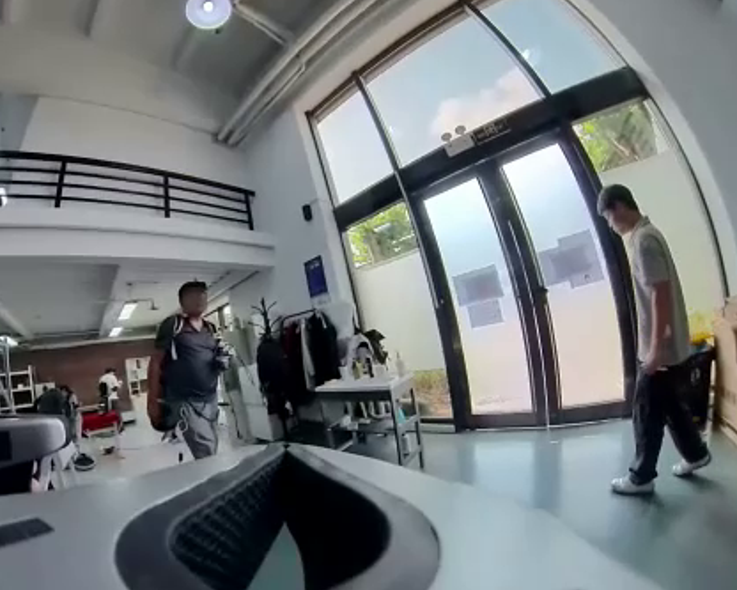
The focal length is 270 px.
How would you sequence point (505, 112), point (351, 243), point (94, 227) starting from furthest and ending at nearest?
point (351, 243) → point (505, 112) → point (94, 227)

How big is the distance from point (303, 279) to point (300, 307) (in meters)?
0.364

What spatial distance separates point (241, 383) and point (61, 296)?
11.058 feet

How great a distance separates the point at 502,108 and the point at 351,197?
1864 millimetres

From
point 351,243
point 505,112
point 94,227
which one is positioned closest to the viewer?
point 94,227

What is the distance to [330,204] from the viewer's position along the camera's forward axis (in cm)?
333.6

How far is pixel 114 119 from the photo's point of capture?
2.181m

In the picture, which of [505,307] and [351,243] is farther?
[351,243]

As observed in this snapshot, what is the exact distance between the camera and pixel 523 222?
7.598 ft

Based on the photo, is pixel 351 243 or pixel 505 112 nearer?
pixel 505 112

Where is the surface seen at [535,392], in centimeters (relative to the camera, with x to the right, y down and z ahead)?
(151.5, 81.1, 222.6)

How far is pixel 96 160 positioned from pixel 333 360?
3.630m

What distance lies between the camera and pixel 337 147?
134.45 inches

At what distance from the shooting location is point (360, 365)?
239.9cm

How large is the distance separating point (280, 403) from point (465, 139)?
3.180 m

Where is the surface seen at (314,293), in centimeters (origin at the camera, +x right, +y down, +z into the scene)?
(-63.8, -2.4, 315.5)

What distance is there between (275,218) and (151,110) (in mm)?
2501

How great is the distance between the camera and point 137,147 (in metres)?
2.412

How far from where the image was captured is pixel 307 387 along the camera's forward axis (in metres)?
2.632

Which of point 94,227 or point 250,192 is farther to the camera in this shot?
point 250,192

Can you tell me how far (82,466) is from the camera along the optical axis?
6.464 ft

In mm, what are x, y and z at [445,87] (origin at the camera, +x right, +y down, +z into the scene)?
(939, -2206, 2600)

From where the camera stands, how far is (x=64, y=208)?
4.705 feet
